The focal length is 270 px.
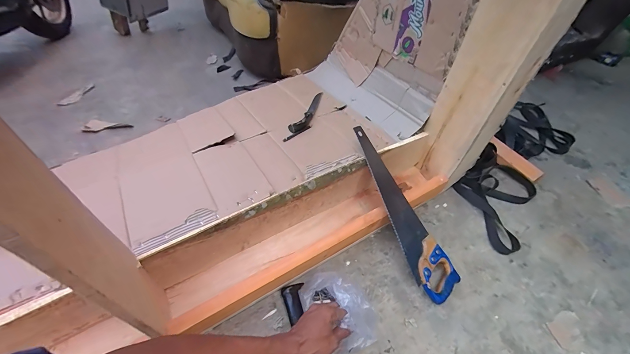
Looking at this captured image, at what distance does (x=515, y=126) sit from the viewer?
109.0cm

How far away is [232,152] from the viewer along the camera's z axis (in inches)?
31.74

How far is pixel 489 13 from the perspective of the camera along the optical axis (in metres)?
0.596

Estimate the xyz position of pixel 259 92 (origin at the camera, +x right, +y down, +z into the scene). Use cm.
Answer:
(-21.1, -32.2, 103.1)

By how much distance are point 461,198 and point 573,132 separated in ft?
2.360

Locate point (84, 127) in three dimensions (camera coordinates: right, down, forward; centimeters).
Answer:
(-85.3, -18.2, 100.3)

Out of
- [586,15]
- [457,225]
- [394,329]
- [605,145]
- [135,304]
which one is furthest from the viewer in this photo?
[586,15]

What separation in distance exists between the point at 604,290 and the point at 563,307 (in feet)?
0.436

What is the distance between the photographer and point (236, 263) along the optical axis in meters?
0.681

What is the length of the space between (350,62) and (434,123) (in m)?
0.417

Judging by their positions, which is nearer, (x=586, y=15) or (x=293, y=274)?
(x=293, y=274)

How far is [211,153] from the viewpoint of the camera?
78.6cm

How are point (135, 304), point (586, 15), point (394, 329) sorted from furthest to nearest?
point (586, 15) > point (394, 329) > point (135, 304)

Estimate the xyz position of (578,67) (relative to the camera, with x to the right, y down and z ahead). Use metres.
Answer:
(1.475, -0.614, 1.522)

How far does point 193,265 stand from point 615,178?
1409 mm

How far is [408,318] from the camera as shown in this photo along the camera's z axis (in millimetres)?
638

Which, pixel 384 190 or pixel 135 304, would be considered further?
pixel 384 190

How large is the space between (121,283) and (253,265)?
0.971 feet

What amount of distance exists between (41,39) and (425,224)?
211.6 cm

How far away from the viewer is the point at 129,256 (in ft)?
1.606

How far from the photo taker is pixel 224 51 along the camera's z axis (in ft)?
6.497

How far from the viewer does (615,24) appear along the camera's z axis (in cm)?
147.1
